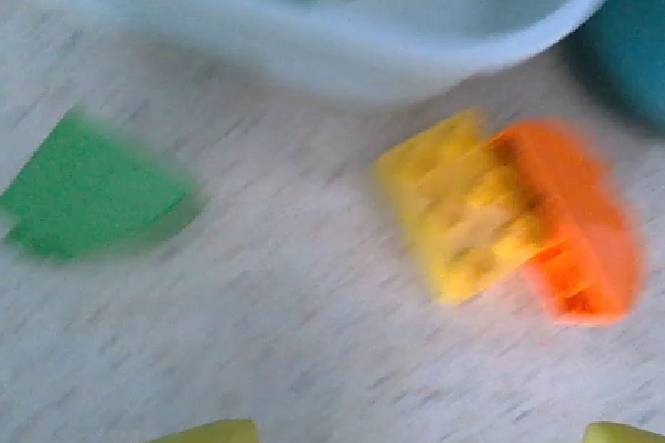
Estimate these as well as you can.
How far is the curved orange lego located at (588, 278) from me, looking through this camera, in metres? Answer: around 0.157 m
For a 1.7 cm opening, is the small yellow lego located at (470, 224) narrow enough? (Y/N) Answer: N
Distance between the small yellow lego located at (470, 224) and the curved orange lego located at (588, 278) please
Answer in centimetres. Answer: around 3.6 cm
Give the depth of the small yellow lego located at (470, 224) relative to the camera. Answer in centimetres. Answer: around 16.0 cm
